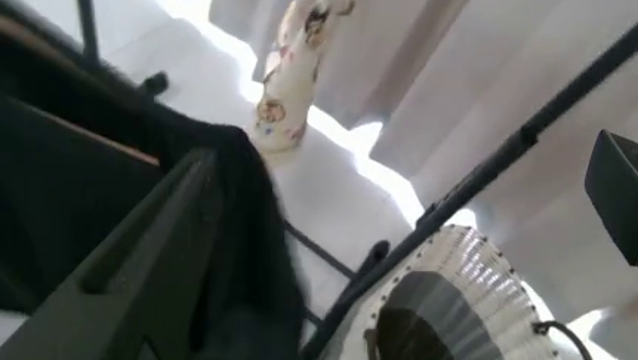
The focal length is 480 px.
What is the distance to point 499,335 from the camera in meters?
0.860

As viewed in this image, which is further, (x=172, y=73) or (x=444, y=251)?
(x=172, y=73)

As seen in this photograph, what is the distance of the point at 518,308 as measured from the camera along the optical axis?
801 millimetres

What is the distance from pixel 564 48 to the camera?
81.4 cm

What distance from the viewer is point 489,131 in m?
1.027

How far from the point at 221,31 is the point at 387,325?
3.001ft

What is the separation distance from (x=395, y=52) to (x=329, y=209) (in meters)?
0.448

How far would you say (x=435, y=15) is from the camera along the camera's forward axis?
96.1 cm

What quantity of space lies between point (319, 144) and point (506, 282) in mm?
690

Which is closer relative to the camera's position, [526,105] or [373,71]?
[526,105]

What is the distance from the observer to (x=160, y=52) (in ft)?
4.411

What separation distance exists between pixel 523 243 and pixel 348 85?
1.979 feet

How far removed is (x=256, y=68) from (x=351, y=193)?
0.438 metres

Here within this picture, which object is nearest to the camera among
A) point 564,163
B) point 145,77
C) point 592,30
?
point 592,30

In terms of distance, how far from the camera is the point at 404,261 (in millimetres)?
771

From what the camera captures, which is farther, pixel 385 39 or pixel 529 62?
pixel 385 39

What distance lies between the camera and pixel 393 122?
3.997ft

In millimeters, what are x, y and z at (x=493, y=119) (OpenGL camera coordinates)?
(381, 133, -1004)

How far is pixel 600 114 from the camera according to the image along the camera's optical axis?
849 millimetres

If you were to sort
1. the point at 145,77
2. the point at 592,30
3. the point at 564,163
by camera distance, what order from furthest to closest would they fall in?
the point at 145,77 → the point at 564,163 → the point at 592,30

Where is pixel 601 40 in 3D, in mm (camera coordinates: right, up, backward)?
(489, 241, -766)

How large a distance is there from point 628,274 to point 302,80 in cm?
88.2

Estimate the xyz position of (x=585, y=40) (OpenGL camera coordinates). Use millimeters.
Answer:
(470, 246, -784)
